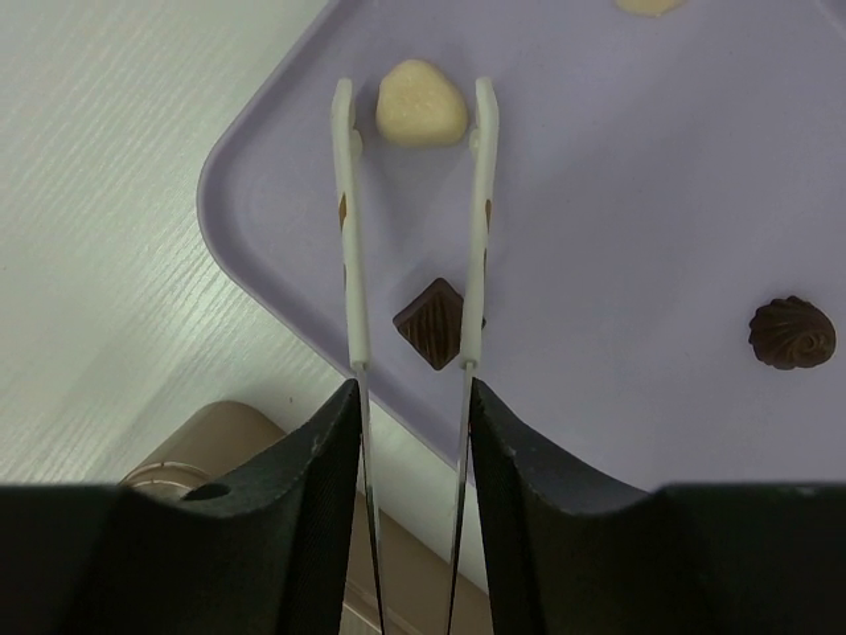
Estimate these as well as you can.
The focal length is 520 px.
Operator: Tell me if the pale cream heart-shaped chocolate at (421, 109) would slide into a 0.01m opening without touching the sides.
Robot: No.
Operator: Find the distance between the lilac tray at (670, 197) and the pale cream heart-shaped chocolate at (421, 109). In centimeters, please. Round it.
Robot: 10cm.
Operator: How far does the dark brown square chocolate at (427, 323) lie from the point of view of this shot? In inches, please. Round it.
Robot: 8in.
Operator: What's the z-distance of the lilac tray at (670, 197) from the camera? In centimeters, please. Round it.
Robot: 20cm.
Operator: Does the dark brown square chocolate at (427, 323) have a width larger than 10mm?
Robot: Yes.
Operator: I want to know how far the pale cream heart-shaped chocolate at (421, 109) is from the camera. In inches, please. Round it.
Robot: 7in.
